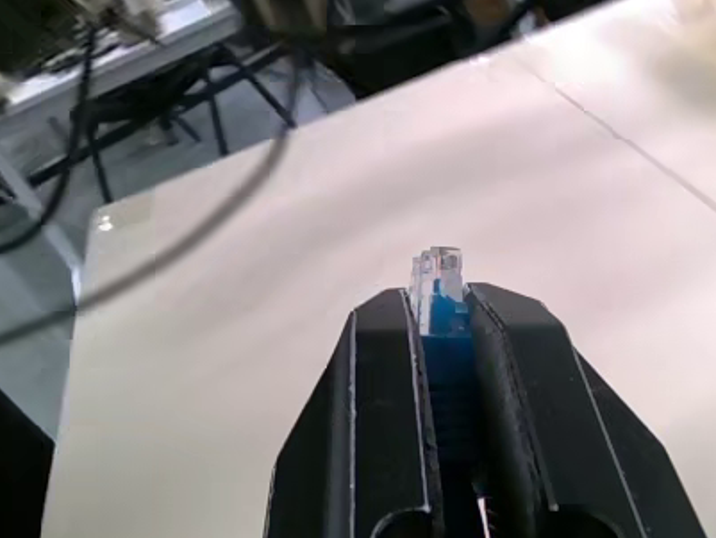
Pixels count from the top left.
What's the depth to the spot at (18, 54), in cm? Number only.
25.0

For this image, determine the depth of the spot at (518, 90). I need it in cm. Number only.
56.1

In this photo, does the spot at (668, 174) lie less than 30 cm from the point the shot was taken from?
no

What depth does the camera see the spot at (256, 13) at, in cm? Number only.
19.6

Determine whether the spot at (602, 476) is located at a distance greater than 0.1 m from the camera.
no

